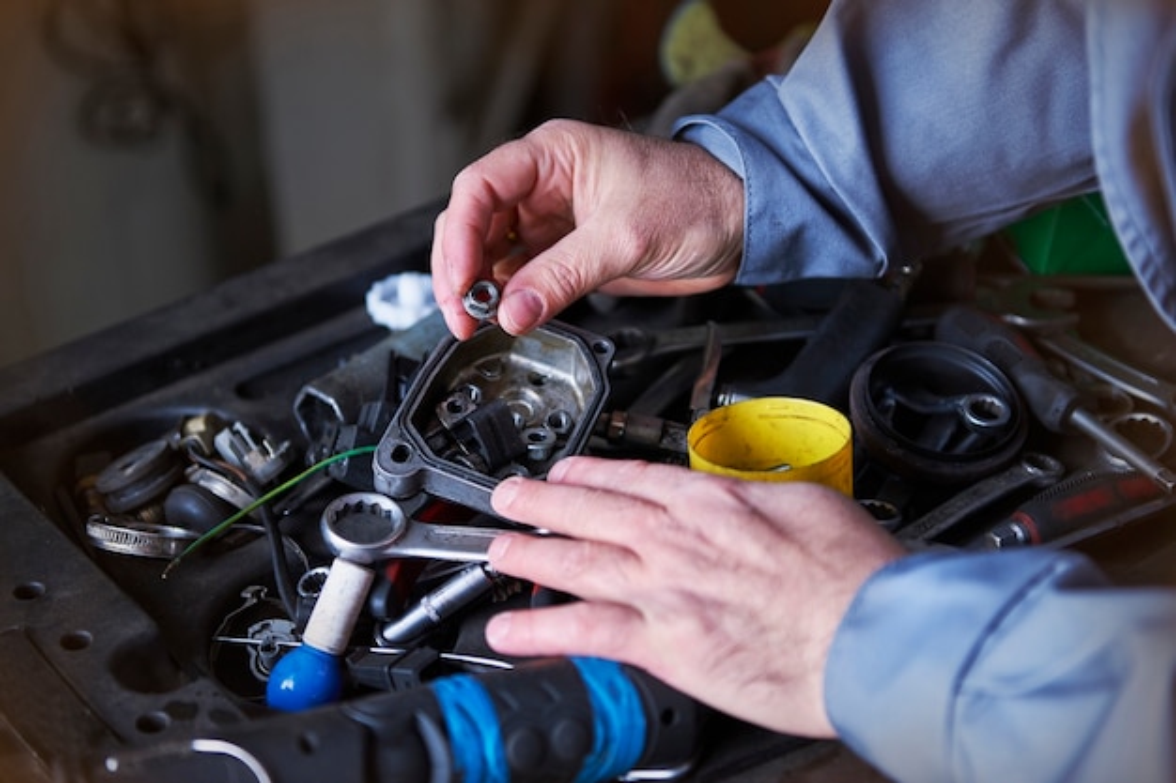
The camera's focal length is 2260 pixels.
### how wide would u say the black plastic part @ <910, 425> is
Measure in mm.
Looks like 90 mm.

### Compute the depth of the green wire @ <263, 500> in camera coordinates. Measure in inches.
The depth is 43.7 in.

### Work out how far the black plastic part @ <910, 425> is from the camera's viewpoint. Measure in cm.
Roughly 114.0 cm from the viewpoint.

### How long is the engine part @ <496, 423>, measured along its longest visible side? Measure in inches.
I make the engine part @ <496, 423> about 5.3 in.

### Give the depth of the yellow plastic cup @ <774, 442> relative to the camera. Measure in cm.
That's 108.6 cm.

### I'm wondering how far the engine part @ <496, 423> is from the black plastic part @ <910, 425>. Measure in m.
Close to 0.213 m.

